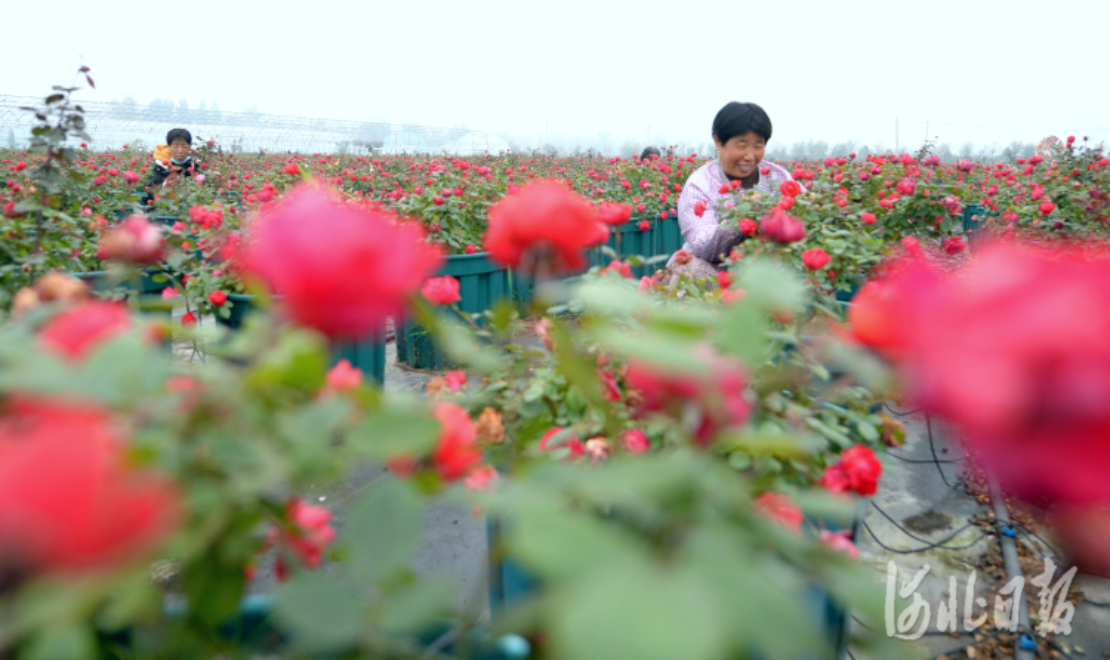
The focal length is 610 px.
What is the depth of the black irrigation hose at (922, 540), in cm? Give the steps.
Edges: (871, 503), (970, 524)
Physical span ≈ 28.1 cm
Span in the image = sqrt((970 - 871)^2 + (524 - 503)^2) = 101 px
Depth = focal length * physical span / span in the image = 610 * 28.1 / 101 = 169.7 cm
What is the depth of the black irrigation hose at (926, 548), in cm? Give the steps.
Edges: (868, 533), (984, 535)
Physical span ≈ 30.7 cm
Span in the image = sqrt((984 - 868)^2 + (535 - 533)^2) = 116 px
Depth = focal length * physical span / span in the image = 610 * 30.7 / 116 = 161.4 cm
